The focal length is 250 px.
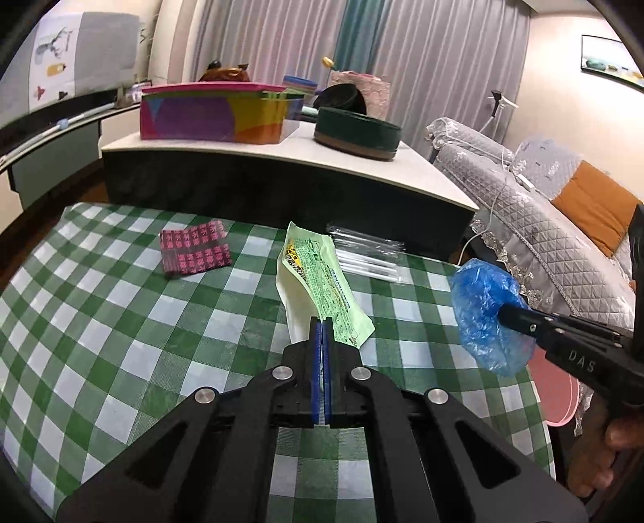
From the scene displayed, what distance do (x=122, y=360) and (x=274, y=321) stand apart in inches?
5.64

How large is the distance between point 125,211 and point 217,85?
0.230 meters

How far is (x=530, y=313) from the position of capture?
126mm

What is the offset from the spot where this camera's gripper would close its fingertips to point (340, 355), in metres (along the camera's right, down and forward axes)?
(0.007, 0.002, -0.038)

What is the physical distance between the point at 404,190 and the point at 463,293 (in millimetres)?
157

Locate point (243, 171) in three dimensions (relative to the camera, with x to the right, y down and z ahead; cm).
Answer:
(-9.6, -11.0, 27.8)

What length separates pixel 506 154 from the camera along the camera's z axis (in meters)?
1.345

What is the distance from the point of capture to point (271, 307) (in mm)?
226

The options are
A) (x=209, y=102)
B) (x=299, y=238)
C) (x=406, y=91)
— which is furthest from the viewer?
(x=406, y=91)

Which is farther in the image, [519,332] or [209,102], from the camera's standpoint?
[209,102]

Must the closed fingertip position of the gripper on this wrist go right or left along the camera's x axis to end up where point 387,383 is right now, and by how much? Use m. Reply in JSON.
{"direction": "right", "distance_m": 0.022}

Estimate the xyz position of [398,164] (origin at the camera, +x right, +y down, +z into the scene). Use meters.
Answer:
(0.122, -0.157, 0.363)

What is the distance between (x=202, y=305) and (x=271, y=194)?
6.25 inches

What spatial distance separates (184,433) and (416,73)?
92.75 inches

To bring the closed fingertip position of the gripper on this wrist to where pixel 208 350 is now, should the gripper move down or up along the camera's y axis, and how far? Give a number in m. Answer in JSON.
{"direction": "down", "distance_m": 0.036}

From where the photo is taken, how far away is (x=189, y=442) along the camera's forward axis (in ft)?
0.144

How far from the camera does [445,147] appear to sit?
1.321 m

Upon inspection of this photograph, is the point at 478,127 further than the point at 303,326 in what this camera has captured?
Yes

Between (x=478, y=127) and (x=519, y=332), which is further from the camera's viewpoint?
(x=478, y=127)

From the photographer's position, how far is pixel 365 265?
11.78 inches

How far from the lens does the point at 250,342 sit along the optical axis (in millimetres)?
192

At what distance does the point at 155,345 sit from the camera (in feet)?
0.535

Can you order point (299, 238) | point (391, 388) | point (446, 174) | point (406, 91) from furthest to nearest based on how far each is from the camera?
point (406, 91)
point (446, 174)
point (299, 238)
point (391, 388)

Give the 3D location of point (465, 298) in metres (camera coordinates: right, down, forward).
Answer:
(0.113, 0.028, 0.172)

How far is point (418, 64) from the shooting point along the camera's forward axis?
1466mm

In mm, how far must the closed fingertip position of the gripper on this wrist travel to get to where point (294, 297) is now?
22

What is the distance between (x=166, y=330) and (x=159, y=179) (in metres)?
0.226
